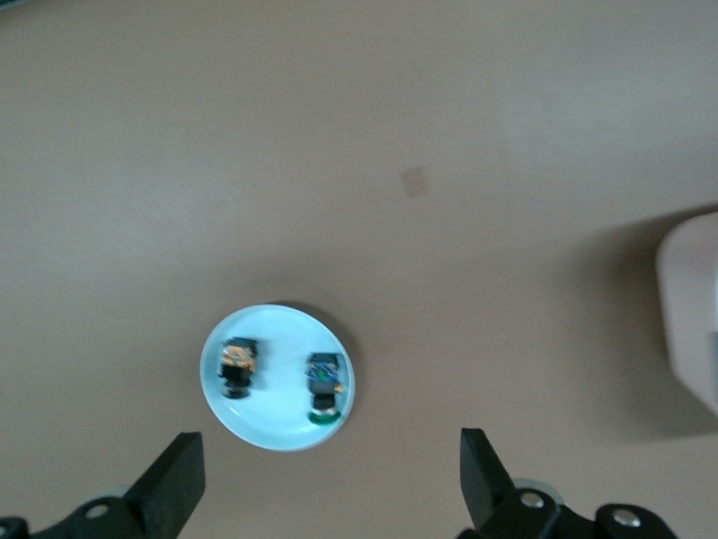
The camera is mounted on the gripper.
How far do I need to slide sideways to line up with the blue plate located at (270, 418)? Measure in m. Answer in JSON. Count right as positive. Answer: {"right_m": -0.105}
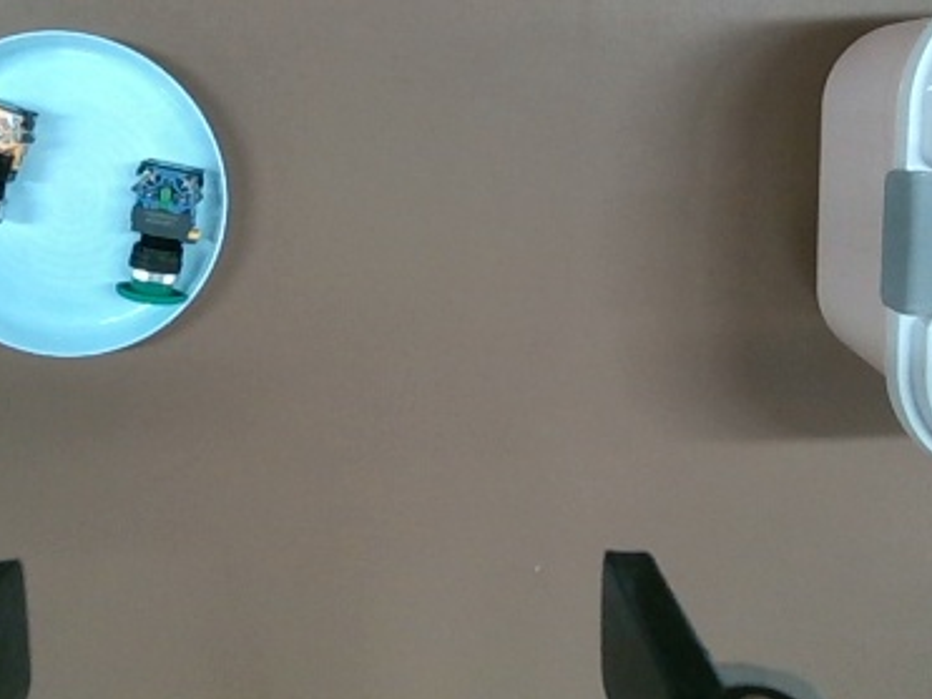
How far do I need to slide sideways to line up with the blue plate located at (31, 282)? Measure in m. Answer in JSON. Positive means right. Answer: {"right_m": -0.195}
